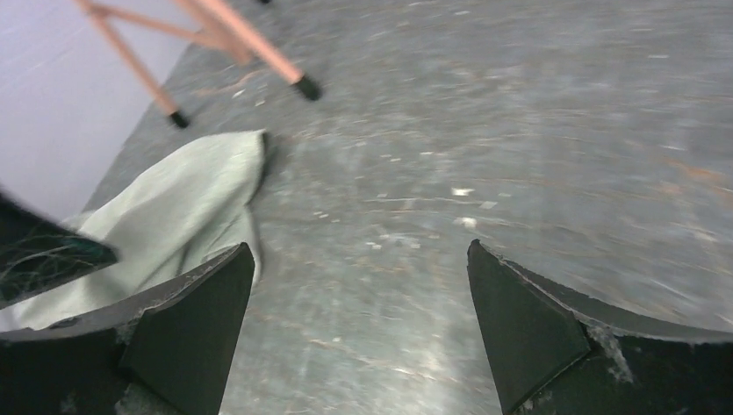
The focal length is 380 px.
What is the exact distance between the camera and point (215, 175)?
1.156 ft

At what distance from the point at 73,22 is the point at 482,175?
59.0 centimetres

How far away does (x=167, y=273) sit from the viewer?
37.4 cm

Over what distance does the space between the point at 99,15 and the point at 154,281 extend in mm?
261

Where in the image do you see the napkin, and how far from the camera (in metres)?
[181, 203], 0.356 metres

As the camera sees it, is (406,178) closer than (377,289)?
No

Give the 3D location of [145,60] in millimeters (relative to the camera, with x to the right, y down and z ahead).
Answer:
(-347, -231, 588)

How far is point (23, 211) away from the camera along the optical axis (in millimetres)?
243

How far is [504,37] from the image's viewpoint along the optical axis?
31.4 cm

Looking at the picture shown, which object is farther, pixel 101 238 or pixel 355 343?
pixel 101 238

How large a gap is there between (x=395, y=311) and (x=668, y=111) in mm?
216

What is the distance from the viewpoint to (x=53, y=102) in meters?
0.525

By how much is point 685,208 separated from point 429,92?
7.73 inches

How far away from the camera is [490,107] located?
0.968 feet

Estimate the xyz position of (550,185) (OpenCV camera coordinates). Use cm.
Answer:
(12.2, -1.4, 25.1)

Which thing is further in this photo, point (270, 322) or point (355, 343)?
point (270, 322)

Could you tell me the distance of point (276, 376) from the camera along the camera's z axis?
0.288 m

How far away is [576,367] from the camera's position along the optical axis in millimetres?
74
